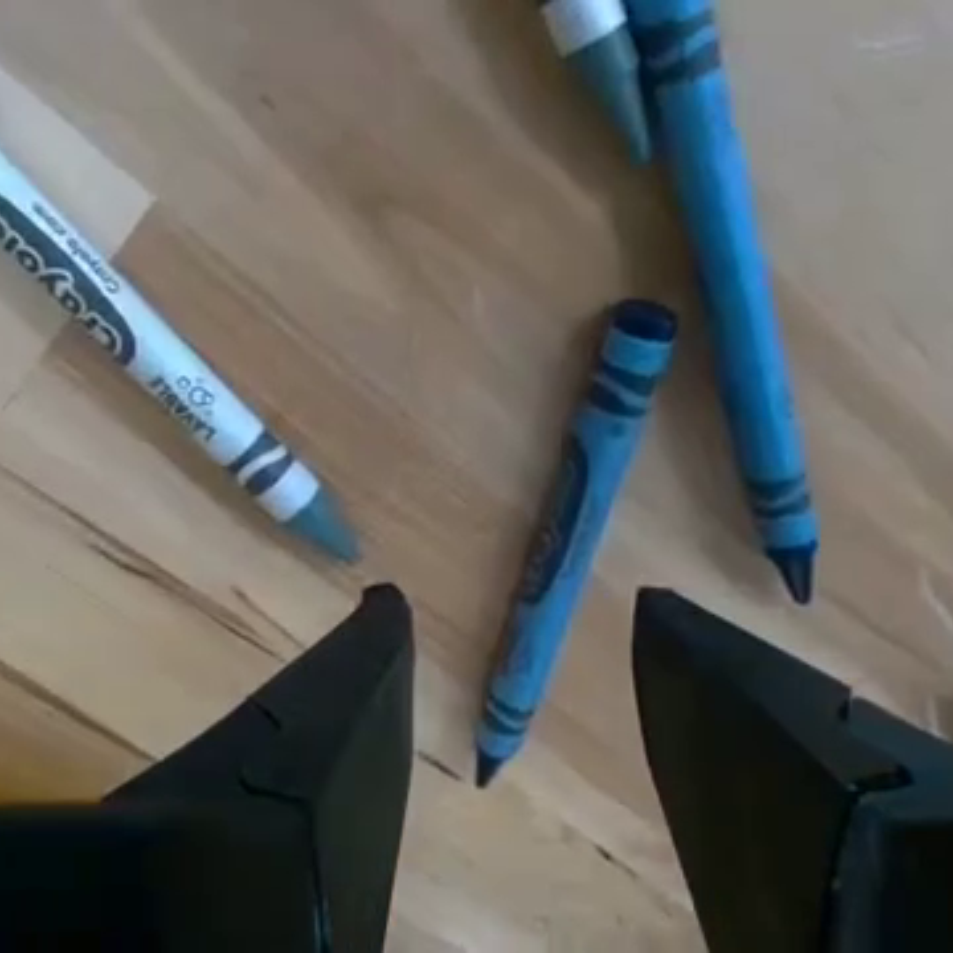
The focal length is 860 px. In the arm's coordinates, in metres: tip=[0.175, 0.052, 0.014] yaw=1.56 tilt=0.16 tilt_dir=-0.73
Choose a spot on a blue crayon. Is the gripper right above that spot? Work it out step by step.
Blue crayon: pixel (559, 541)
Going straight down, the gripper lands at: (542, 525)
Gap right in the picture ≈ 0.002 m
Gap up in the picture ≈ -0.002 m
Picture right, in the arm's axes = (cos(yaw), sin(yaw)) = (cos(1.56), sin(1.56)) = (0.011, 1.000)
Picture up, in the arm's axes = (-sin(yaw), cos(yaw)) = (-1.000, 0.011)
Move = gap right · picture right + gap up · picture up = 0.002 · (0.011, 1.000) + (-0.002) · (-1.000, 0.011) = (0.002, 0.002) m
Target = tip + move = (0.175, 0.052) + (0.002, 0.002) = (0.177, 0.054) m
Length of the move = √(0.002² + 0.002²) = 0.003 m
Lined up (within 0.02 m)? 0.003 < 0.02, so yes
